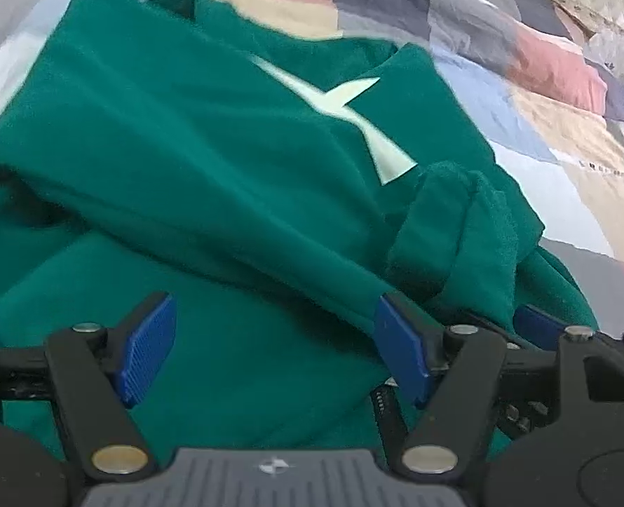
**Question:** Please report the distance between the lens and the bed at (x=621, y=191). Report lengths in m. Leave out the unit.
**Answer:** 0.717

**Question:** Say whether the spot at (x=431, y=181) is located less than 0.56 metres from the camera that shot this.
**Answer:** yes

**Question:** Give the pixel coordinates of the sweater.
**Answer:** (x=207, y=191)

